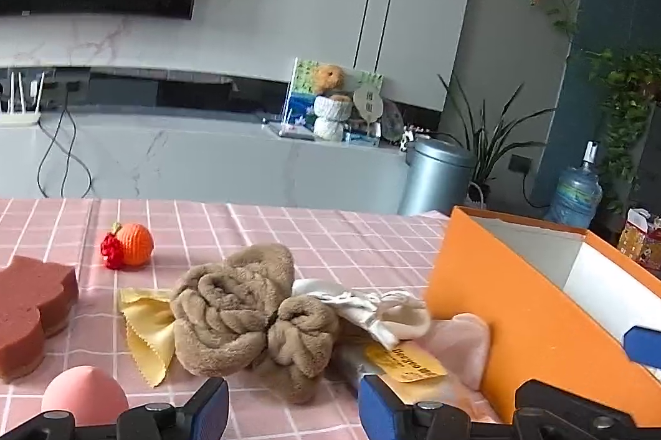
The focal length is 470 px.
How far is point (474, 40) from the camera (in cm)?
185.3
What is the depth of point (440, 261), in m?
0.43
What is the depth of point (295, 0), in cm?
158.0
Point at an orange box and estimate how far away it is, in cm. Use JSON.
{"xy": [559, 297], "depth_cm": 28.2}
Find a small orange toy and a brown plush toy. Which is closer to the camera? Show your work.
Small orange toy: at (136, 238), depth: about 42.9 cm
Brown plush toy: at (327, 78), depth: about 166.7 cm
Compare the depths: 42.9 < 166.7
Closer to the camera: small orange toy
